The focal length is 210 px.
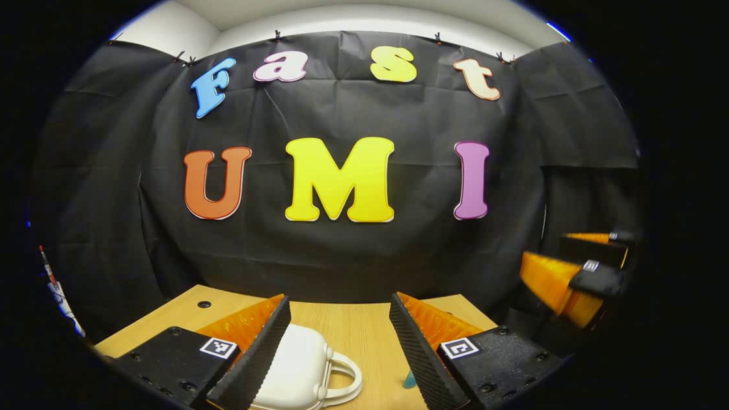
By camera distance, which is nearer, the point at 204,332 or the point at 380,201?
the point at 204,332

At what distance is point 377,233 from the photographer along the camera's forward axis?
0.603 m

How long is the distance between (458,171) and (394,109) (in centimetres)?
31.0

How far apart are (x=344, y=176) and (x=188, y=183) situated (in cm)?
56.7

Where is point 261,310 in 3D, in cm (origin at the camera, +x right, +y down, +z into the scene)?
(-6.4, 7.6, 10.3)

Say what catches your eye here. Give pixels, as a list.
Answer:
- white suitcase (299, 372)

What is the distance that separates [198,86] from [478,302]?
5.126 ft

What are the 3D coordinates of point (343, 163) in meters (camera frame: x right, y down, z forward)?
(-0.058, -0.139, 0.587)

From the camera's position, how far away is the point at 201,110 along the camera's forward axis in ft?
1.740

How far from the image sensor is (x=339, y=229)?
59.1 cm

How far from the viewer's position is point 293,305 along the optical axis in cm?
58.0

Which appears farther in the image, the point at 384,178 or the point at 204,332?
the point at 384,178

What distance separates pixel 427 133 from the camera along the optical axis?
618mm

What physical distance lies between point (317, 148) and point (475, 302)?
2.841 ft

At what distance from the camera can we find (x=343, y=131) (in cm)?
58.6

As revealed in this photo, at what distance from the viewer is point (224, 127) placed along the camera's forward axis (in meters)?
0.554

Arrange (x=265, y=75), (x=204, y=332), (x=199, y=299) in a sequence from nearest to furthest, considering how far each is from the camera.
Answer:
(x=204, y=332)
(x=199, y=299)
(x=265, y=75)

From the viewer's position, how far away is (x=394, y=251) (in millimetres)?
612
